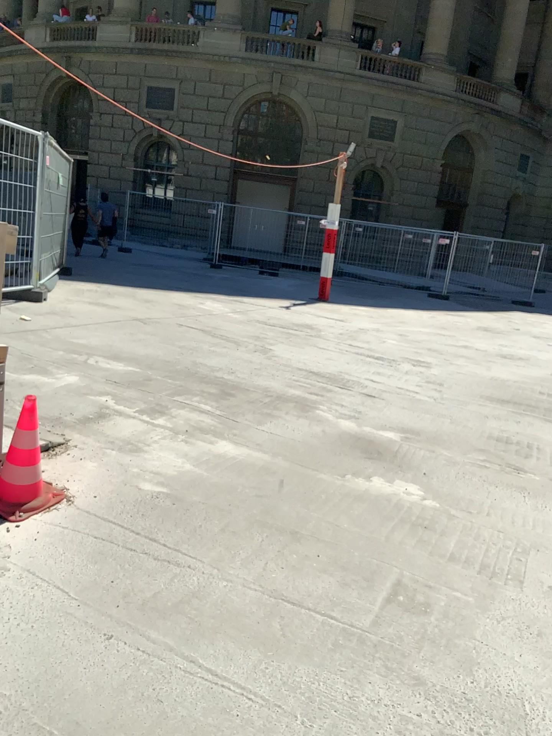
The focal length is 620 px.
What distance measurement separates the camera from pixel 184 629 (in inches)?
77.9

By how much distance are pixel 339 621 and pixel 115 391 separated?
2653 millimetres

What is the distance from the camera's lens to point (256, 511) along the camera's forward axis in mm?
2795

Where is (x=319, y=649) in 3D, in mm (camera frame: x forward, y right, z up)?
(1959, 133, -903)

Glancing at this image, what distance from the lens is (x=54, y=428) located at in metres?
3.45

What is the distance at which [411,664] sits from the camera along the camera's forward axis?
1938mm

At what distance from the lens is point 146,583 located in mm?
2193

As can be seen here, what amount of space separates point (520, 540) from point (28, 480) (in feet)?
7.23

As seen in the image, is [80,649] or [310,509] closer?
[80,649]

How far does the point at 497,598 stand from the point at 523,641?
0.24 meters

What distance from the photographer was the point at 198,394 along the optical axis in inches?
178

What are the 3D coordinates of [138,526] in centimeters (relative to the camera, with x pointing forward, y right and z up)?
(256, -58, -67)

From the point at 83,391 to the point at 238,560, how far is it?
2.19 m

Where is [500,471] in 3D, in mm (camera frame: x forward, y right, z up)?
(3770, 1365, -647)

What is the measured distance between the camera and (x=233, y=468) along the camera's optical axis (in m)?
3.25

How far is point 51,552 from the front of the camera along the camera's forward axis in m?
2.32

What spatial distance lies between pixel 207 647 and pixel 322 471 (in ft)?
5.06

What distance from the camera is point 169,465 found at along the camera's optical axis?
3188mm

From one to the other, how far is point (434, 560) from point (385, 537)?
235 mm
